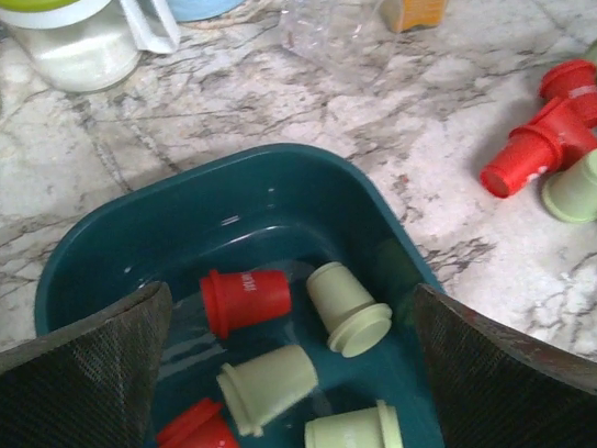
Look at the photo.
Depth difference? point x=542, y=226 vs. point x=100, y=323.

0.170 m

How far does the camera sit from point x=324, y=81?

0.329 m

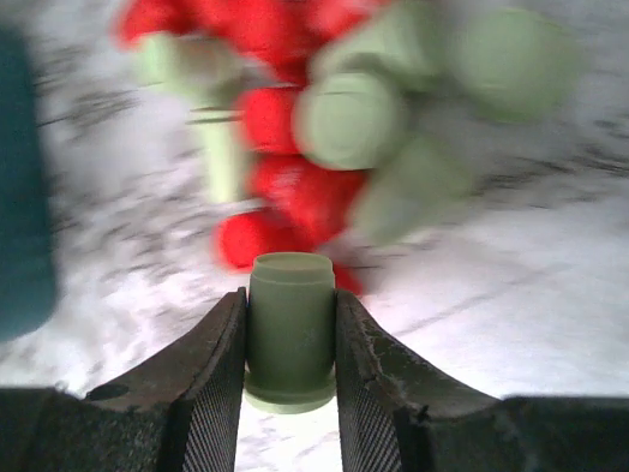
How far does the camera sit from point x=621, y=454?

0.032 m

